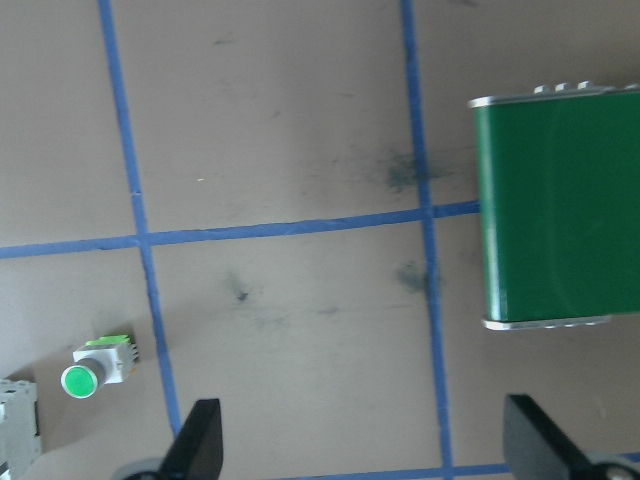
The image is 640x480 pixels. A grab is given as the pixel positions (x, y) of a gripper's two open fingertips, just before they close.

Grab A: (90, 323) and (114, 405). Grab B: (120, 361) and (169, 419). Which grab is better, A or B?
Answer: A

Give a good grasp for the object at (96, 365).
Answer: [[73, 337], [124, 395]]

